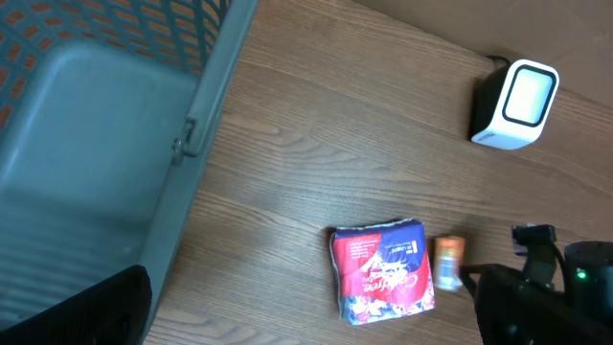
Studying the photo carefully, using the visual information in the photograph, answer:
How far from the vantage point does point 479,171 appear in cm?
52.7

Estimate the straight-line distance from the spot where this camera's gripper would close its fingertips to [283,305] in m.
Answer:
0.38

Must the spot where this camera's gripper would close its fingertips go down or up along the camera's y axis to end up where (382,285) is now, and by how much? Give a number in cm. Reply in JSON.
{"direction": "down", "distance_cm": 11.4}

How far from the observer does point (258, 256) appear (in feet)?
1.46

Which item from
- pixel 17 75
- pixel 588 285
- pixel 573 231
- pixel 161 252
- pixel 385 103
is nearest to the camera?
pixel 161 252

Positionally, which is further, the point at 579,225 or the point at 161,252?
the point at 579,225

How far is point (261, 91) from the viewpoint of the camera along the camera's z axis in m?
0.48

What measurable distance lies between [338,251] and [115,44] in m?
0.41

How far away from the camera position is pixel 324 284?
45.7cm

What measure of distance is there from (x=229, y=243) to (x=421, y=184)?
1.031ft

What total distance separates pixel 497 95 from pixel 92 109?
59.4 centimetres

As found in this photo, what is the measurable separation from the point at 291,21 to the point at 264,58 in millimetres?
80

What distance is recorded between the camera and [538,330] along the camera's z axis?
0.07 m

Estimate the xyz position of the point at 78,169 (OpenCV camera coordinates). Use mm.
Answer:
(-310, -6, 414)

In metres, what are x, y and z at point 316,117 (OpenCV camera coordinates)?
(0.012, -0.088, 0.488)

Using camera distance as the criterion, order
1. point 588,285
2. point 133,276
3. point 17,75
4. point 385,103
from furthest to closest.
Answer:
point 385,103
point 17,75
point 588,285
point 133,276

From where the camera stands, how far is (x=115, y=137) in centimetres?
42.7

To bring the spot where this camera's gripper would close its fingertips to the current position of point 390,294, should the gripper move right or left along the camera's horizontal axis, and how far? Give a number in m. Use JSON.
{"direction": "right", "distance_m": 0.109}

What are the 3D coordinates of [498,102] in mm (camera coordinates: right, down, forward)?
(289, -108, 469)

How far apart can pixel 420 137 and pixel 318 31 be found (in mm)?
243

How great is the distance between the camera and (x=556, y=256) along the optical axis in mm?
363

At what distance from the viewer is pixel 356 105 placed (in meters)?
0.50

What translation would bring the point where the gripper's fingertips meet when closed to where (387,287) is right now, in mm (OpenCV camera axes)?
(105, 118, 315)

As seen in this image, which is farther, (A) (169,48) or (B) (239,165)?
(B) (239,165)

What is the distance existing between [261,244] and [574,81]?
0.62m

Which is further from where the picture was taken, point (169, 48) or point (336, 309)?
point (336, 309)

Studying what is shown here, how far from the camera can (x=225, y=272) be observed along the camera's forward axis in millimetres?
434
